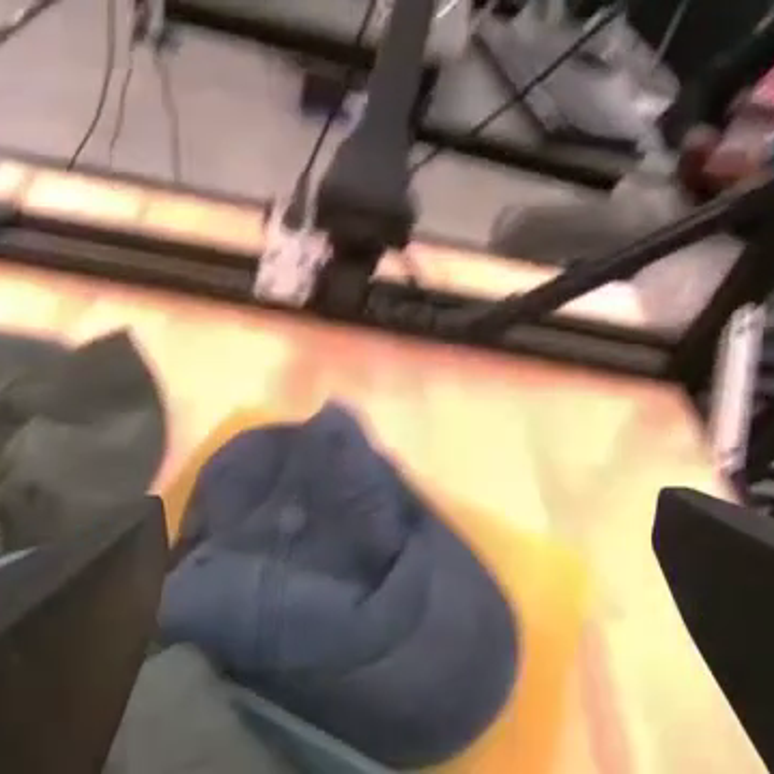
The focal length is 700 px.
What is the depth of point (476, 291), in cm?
76.0
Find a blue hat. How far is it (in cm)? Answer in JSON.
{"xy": [330, 592], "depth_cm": 33.5}
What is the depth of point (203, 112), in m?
3.116
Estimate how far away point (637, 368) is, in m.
0.717
